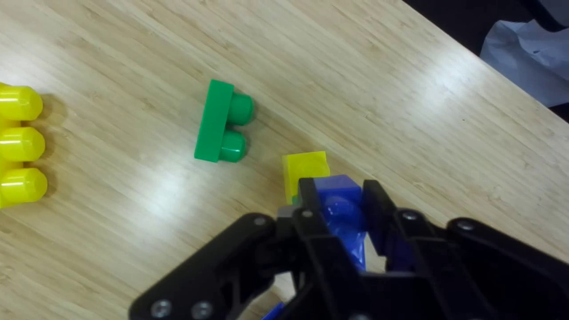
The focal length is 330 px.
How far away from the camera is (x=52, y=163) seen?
27.6 cm

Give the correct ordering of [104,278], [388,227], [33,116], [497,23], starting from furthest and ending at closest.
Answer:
[497,23] → [104,278] → [33,116] → [388,227]

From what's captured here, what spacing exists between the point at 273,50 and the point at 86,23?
6.18 inches

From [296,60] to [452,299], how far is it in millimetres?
252

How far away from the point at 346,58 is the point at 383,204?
0.638ft

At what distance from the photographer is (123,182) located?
0.929 feet

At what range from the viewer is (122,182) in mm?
283

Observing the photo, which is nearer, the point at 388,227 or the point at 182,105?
the point at 388,227

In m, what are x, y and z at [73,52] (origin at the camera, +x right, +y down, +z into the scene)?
(-0.176, -0.092, 0.273)

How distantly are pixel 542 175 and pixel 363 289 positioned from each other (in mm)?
338

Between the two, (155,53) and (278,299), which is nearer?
(155,53)

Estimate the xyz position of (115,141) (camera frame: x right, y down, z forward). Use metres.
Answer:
(-0.146, -0.018, 0.281)

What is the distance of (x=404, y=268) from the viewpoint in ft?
0.369

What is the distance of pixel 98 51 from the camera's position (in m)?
0.275

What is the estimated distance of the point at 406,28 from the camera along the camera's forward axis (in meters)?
0.304

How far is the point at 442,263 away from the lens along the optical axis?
0.092 meters

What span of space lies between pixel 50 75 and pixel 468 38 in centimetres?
121.5

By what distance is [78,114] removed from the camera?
276 millimetres

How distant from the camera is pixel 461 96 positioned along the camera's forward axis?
31.1 centimetres

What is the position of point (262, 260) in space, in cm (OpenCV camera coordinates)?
(-0.8, 3.5, 11.7)

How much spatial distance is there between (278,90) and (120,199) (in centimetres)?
16.9

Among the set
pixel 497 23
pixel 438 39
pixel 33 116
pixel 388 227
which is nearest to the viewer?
pixel 388 227
